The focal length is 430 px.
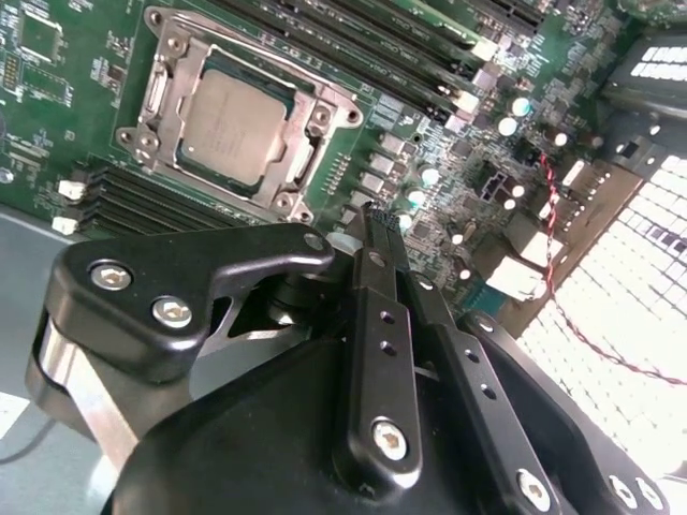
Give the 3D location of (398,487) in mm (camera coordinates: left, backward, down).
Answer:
(-8, -61, 34)

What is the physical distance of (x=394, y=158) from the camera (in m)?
0.202

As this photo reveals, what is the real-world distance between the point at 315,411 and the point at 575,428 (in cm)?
5.9

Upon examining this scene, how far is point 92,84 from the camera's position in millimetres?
194

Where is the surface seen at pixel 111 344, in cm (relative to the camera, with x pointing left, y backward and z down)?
(3.7, -6.8, 1.5)

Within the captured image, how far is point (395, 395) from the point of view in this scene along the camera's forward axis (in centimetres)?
7.4

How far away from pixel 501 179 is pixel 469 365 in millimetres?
130

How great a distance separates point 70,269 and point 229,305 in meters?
0.035

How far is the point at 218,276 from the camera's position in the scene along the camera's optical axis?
0.087 metres

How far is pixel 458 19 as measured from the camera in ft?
0.588

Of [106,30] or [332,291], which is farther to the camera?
[106,30]

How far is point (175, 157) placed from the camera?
0.660 feet

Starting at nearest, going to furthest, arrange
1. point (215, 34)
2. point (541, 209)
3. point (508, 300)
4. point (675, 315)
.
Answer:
point (675, 315)
point (215, 34)
point (541, 209)
point (508, 300)

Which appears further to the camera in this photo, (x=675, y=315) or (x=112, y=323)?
(x=675, y=315)

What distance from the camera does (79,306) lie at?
67 millimetres

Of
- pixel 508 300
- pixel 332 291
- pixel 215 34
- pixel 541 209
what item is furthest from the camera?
pixel 508 300

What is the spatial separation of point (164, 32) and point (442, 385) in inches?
7.04

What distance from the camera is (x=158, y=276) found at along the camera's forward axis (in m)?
0.078

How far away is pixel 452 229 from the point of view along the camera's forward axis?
21.7 cm

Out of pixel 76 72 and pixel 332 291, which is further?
pixel 76 72

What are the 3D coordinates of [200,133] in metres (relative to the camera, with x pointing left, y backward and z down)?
(0.065, -0.194, -0.055)

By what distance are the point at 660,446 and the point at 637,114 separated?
136 mm

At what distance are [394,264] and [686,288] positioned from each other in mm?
99
